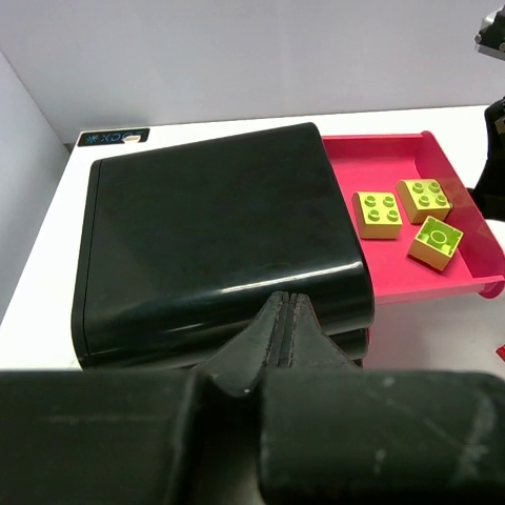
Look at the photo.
Prompt: if the hand moves 5.8 centimetres straight ahead, does it still fall short of the black box near column 208, row 242
Response: yes

Prompt: The black box near column 208, row 242: left or right of the hand?
Response: left

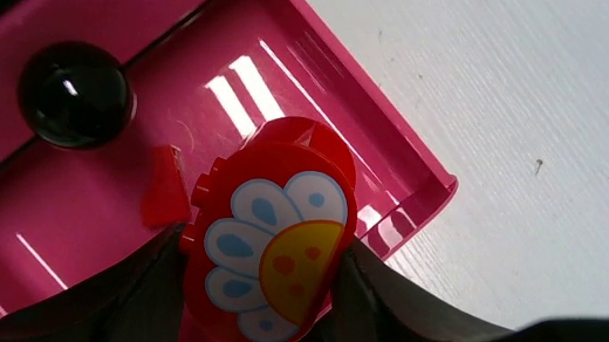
Prompt: if the hand moves 1.2 centimetres straight ahead, does it still fall short of the pink container near column 45, row 236
Response: yes

Prompt: The pink container near column 45, row 236: left or right of the hand?
Response: left

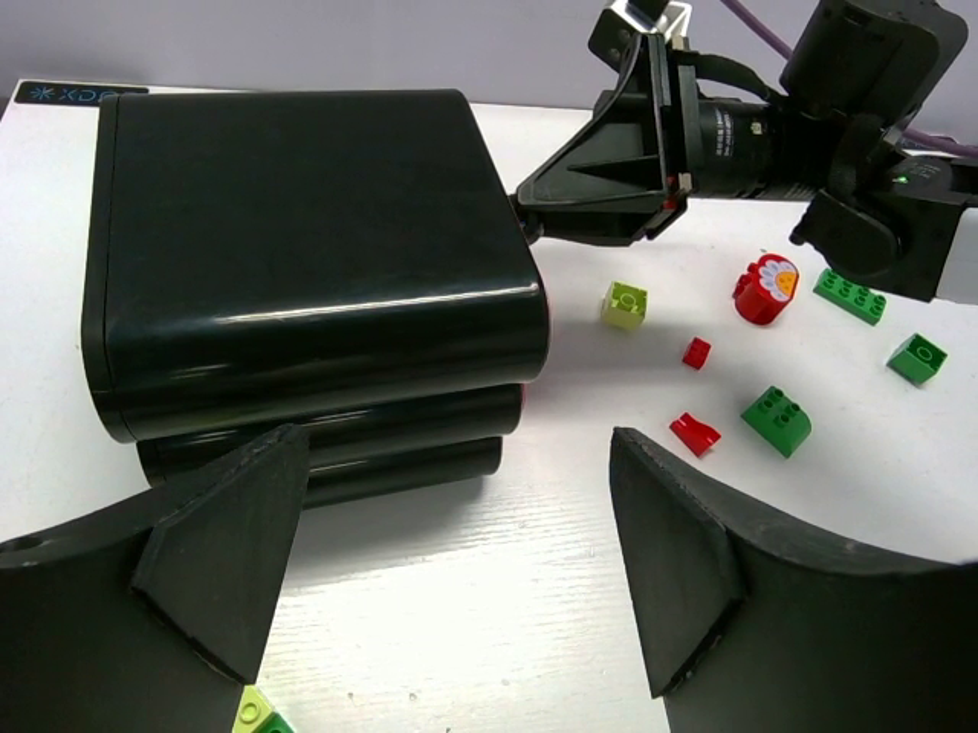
Prompt: if the hand moves 6.3 centimetres straight ahead, does it still fall short of the black box near column 306, row 231
Response: yes

Prompt: The black box near column 306, row 231: left or right of the hand?
Response: left

